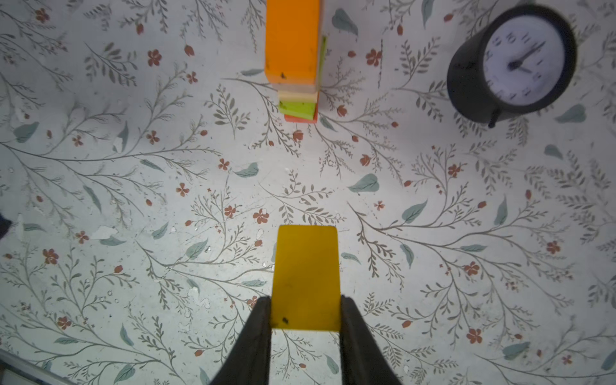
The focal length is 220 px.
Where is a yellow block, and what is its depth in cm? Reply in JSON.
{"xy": [306, 273], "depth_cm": 9.9}
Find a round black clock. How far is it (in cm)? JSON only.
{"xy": [512, 67], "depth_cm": 19.7}
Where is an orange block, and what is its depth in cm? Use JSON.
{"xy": [294, 18], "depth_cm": 11.3}
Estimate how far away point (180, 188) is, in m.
0.24
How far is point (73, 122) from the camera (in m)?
0.24
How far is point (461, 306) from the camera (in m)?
0.25
